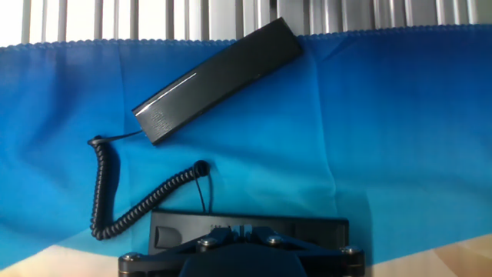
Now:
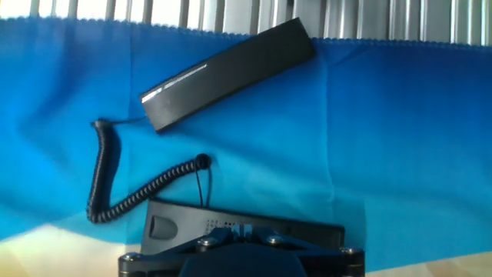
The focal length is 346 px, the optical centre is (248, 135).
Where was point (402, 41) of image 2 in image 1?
[389, 29]
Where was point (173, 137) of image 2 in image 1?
[170, 147]
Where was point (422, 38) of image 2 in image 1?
[409, 24]
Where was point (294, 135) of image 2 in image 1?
[290, 132]
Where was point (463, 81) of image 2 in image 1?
[451, 62]
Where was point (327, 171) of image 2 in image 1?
[325, 165]
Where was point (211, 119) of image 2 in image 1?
[206, 123]
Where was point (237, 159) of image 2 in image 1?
[235, 161]
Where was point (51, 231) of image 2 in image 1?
[58, 250]
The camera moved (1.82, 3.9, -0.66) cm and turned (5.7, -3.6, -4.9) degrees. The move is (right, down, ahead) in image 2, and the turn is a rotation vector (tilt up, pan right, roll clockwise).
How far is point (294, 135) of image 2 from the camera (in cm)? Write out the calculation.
In image 1: (290, 132)
Lens distortion: small
With the camera's turn undone = (290, 132) rotated by (-5.7, 3.6, 4.9) degrees = (311, 171)
Disparity in y = 171 − 135 = 36 px
Pixels from centre = 171 − 135 = 36 px
Depth = (focal length × move down − pixels from centre × move ahead) / disparity = (346 × 3.9 − 36 × (-0.66)) / 36 = (1349.4 − (-23.76)) / 36 = 1373.16 / 36 = 38.1 cm
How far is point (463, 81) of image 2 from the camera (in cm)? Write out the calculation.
In image 1: (451, 62)
Lens distortion: small
With the camera's turn undone = (451, 62) rotated by (-5.7, 3.6, 4.9) degrees = (483, 114)
Disparity in y = 114 − 81 = 33 px
Pixels from centre = 114 − 135 = -21 px
Depth = (focal length × move down − pixels from centre × move ahead) / disparity = (346 × 3.9 − (-21) × (-0.66)) / 33 = (1349.4 − 13.86) / 33 = 1335.54 / 33 = 40.5 cm
